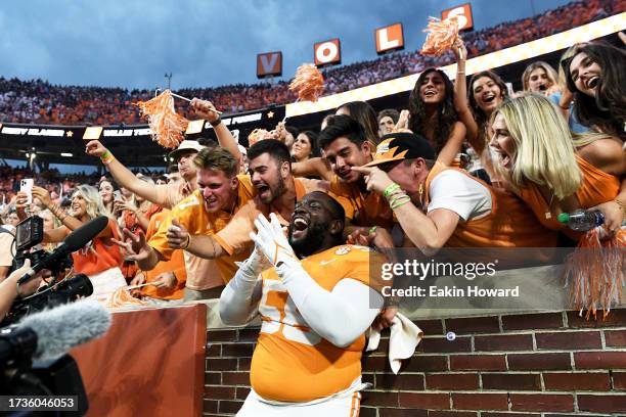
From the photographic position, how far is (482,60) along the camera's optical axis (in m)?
15.3

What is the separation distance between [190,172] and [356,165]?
1.96 metres

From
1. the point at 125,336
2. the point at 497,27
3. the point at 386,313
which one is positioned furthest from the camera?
the point at 497,27

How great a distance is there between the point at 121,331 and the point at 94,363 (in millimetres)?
272

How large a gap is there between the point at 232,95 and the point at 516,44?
53.9 ft

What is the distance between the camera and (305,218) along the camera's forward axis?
2.51 metres

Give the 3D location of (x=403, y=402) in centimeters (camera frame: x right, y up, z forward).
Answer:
(45, -96, 243)

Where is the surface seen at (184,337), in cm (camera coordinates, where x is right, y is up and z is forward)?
(-86, -87, 329)

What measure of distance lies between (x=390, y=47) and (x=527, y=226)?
77.2 feet

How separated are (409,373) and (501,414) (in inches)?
18.4

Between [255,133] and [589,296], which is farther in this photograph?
[255,133]

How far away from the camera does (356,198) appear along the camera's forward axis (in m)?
3.01

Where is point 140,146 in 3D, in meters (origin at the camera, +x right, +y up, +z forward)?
(-8.75, 3.14, 24.81)

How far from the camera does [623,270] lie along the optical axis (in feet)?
6.44

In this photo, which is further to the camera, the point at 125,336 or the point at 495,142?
the point at 125,336

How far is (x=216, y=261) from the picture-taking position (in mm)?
3471

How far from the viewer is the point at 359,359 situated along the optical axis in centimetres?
236

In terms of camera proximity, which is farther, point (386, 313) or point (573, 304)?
point (386, 313)

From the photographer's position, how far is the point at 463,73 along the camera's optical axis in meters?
3.51

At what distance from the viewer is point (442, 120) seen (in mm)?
3537

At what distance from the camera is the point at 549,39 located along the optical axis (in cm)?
1396

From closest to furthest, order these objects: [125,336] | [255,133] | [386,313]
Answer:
[386,313], [125,336], [255,133]

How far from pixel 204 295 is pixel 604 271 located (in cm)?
268
